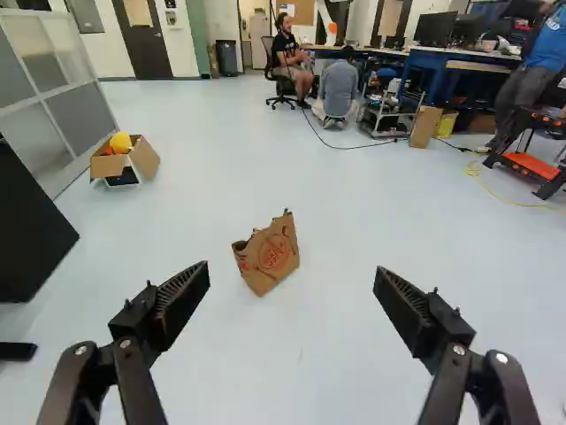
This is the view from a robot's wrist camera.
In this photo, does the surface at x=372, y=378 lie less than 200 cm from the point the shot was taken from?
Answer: yes
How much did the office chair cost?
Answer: Can't tell from the photo.
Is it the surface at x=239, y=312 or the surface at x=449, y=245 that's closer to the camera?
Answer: the surface at x=239, y=312
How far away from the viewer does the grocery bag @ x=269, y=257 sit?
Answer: 101.5 cm
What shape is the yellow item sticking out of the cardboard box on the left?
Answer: It looks rounded.
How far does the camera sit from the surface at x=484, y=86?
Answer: 266.9 cm
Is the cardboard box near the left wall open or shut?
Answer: It's open.
